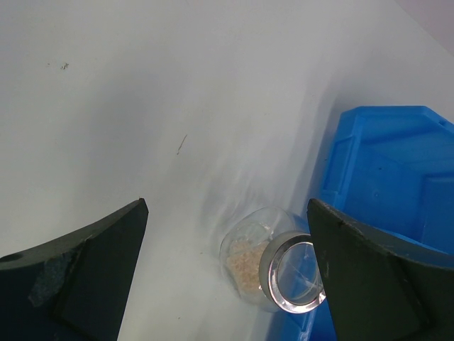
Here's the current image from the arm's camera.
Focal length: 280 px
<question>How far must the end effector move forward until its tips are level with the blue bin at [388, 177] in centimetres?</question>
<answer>17.5</answer>
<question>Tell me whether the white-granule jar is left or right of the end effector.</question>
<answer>right</answer>
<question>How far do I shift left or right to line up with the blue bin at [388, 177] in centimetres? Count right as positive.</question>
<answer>24.1</answer>
